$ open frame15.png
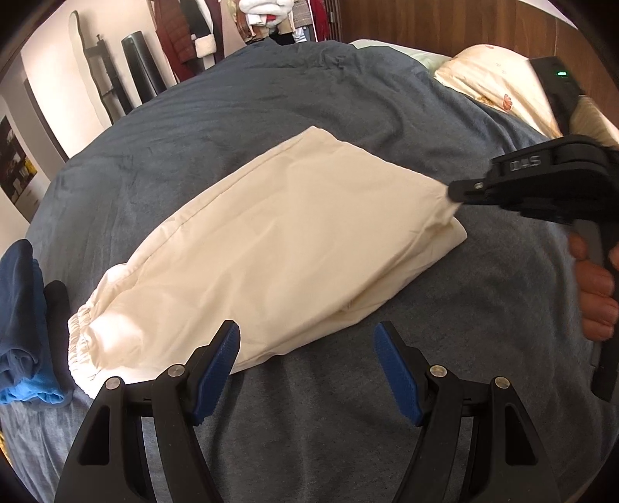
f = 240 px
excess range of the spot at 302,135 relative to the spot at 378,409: 14.3 cm.
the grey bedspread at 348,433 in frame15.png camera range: 12.6 cm.
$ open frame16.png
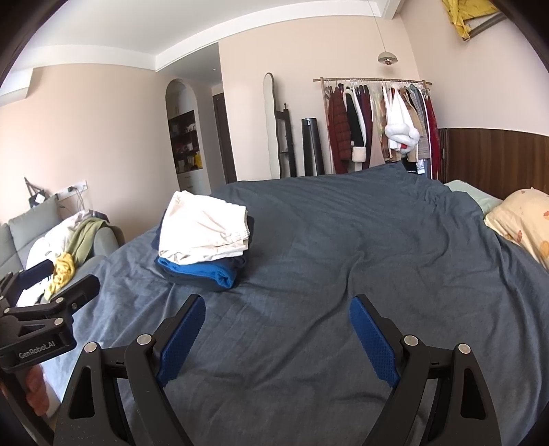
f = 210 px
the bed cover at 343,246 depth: 57.6 cm.
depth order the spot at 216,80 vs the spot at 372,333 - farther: The spot at 216,80.
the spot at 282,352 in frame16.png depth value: 29.4 cm.
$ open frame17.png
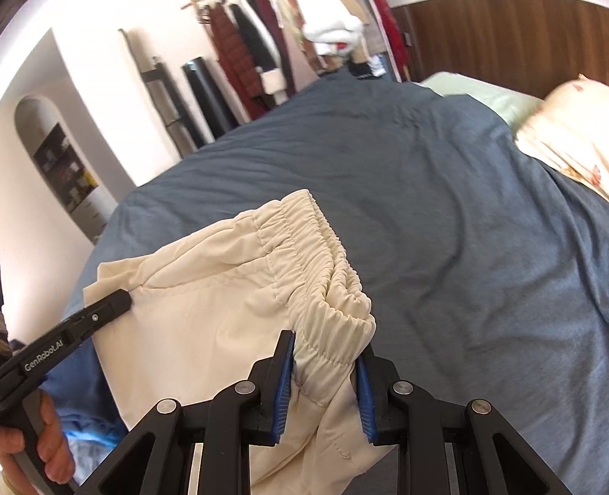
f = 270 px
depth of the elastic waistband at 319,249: 14.1 cm.
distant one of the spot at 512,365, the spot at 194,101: The spot at 194,101.
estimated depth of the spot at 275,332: 14.5 cm.
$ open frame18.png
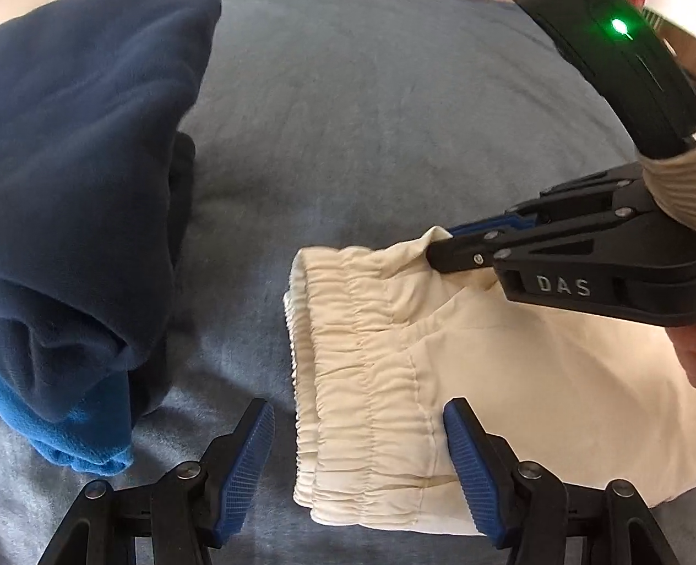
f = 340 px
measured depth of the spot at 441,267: 15.1 cm.
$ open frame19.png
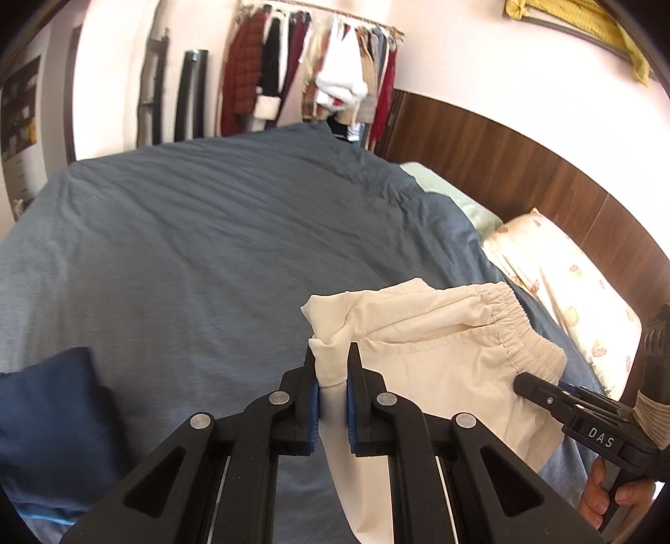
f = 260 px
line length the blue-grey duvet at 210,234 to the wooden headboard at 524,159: 110.1 cm.
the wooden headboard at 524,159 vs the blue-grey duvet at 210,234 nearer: The blue-grey duvet.
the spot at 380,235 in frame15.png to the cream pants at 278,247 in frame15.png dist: 8.3 cm.
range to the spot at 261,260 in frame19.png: 45.3 cm.
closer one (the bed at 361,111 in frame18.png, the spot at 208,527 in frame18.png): The spot at 208,527 in frame18.png.
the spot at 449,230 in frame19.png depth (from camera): 64.9 cm.
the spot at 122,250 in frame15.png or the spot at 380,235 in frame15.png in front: The spot at 380,235 in frame15.png.
